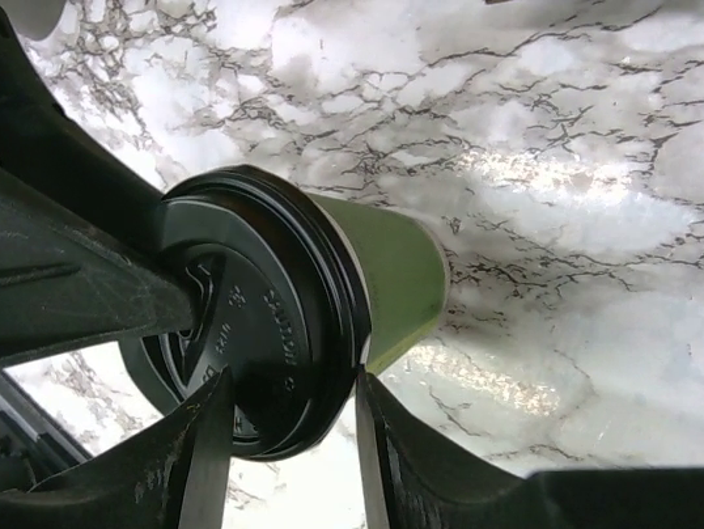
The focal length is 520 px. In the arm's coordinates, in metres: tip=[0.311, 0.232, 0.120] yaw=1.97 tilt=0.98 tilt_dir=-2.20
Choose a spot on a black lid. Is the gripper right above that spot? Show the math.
Black lid: at (274, 275)
Where the gripper would land: (295, 384)
Offset right in the image ≈ 0.005 m, after correcting for the viewing angle (in raw pixels, the point is left of the landing spot)
Offset up in the image ≈ 0.032 m
Image right, in the arm's axes = (cos(yaw), sin(yaw)) = (cos(1.97), sin(1.97)) = (-0.389, 0.921)
Image up, in the arm's axes = (-sin(yaw), cos(yaw)) = (-0.921, -0.389)
Move = offset right × image right + offset up × image up = 0.005 × (-0.389, 0.921) + 0.032 × (-0.921, -0.389) = (-0.031, -0.008) m
New position = tip + move = (0.311, 0.232) + (-0.031, -0.008) = (0.280, 0.224) m
Length of the move = √((-0.031)² + (-0.008)²) = 0.032 m
Lined up (within 0.02 m)? 0.032 ≥ 0.02, so no
